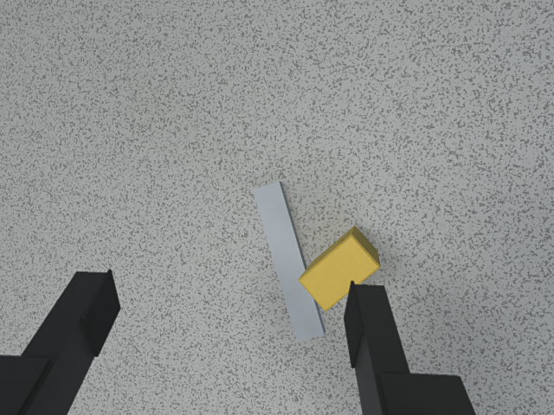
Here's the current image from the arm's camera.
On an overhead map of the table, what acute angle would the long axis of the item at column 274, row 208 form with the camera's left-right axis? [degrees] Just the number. 73
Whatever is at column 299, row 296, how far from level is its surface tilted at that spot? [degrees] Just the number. 0
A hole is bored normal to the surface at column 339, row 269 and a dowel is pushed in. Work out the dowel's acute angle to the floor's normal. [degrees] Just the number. 0
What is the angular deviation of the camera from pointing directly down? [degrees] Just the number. 13
